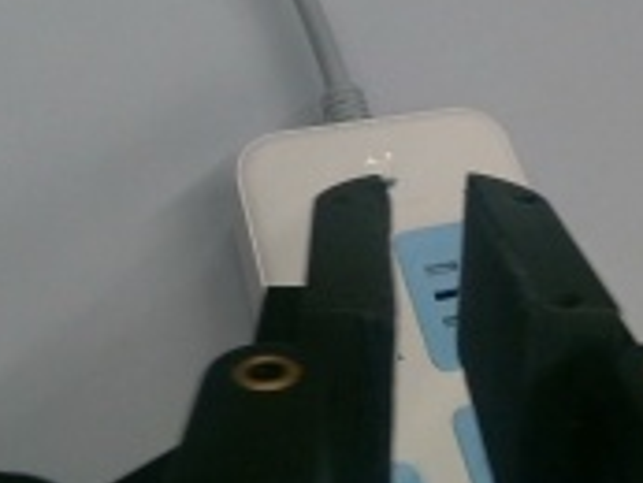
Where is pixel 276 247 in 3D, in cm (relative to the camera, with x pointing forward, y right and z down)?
(18.6, -1.0, 0.1)

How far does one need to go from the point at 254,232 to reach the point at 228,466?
0.128m

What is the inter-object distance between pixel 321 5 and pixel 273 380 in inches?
7.63

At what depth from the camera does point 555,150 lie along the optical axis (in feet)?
0.795

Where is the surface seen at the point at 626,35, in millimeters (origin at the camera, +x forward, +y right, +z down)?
(269, 104, -71)

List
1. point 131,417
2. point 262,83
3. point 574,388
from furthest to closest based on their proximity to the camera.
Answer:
point 262,83
point 131,417
point 574,388

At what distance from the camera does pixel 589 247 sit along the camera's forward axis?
228 mm

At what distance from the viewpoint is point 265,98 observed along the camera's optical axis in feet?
0.780

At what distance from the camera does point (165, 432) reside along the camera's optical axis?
0.627 feet

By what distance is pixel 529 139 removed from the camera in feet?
0.798

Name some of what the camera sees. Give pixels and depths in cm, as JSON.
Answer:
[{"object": "strip", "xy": [380, 146], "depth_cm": 19.9}]

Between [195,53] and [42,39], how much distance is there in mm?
45

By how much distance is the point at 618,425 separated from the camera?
2.77 inches

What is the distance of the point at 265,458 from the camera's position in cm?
6.2

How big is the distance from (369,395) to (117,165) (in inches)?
6.25

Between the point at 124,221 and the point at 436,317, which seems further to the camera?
the point at 124,221

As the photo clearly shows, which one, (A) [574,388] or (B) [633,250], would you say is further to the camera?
(B) [633,250]

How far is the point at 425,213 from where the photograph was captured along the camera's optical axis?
0.192m
